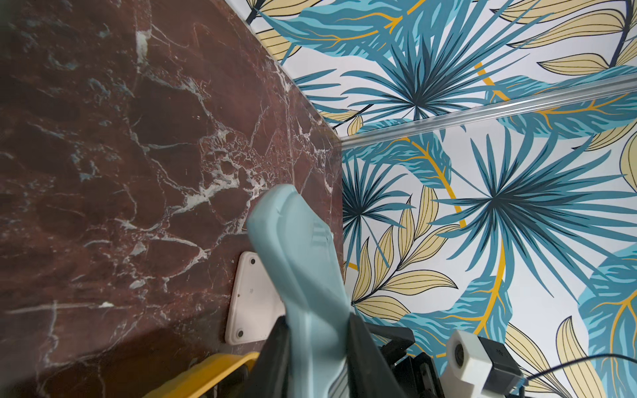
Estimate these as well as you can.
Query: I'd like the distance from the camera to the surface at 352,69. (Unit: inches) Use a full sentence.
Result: The distance from the camera to the surface at 352,69 is 21.9 inches.
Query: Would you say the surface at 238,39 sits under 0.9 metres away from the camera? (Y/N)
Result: Y
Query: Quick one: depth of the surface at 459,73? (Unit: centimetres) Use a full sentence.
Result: The z-distance from the camera to the surface at 459,73 is 57.3 centimetres.
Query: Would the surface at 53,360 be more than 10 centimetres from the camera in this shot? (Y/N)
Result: Y
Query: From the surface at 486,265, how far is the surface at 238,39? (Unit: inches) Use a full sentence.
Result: In the real scene, the surface at 486,265 and the surface at 238,39 are separated by 31.4 inches, point to point.
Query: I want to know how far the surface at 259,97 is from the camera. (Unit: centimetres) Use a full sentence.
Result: The distance between the lens and the surface at 259,97 is 41.6 centimetres.
